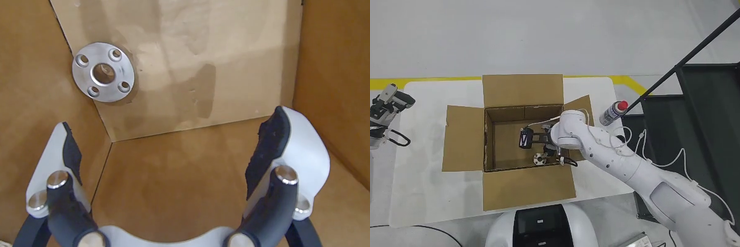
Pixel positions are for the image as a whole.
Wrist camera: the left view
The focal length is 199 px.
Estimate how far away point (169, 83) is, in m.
0.206
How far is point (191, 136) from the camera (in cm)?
22.5
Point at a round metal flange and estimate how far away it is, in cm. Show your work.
Location: (103, 71)
Edge pixels: (89, 44), (117, 100)
Size in pixels = √((117 − 89)² + (100 − 44)²) = 63 px
Physical size ≈ 5.4 cm
Depth = focal length × physical size / size in pixels = 199 × 5.4 / 63 = 17.1 cm
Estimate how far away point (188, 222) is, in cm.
14.8
